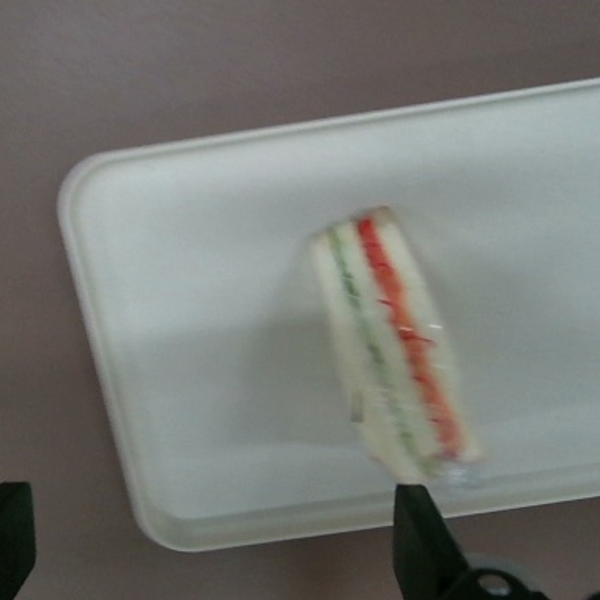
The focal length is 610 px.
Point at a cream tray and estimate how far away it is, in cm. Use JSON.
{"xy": [214, 270], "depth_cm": 36.2}
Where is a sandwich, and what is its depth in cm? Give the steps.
Pixel: (394, 350)
Edges: (352, 219), (430, 478)
Span in the image = √((430 − 352)² + (478 − 219)²) = 270 px
True span ≈ 14.8 cm
Depth = focal length × true span ÷ span in the image = 610 × 14.8 ÷ 270 = 33.4 cm
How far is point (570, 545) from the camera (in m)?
0.43
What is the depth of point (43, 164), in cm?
34.3
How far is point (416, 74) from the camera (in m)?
0.33
